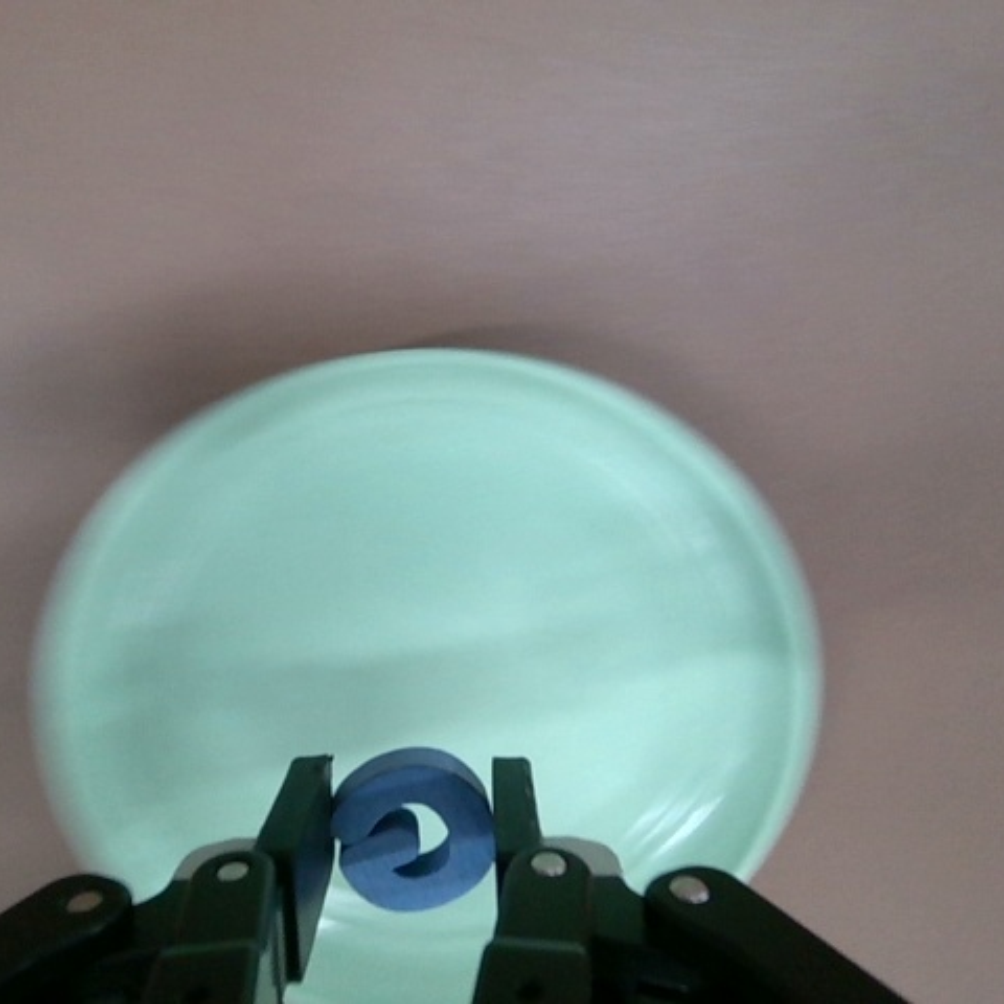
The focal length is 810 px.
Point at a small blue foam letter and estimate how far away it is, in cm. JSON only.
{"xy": [411, 835], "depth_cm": 14.6}
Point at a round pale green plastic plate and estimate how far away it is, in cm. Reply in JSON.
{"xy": [419, 567], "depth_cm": 22.1}
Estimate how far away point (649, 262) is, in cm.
20.5
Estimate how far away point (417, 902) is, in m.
0.147
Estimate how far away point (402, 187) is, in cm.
20.0
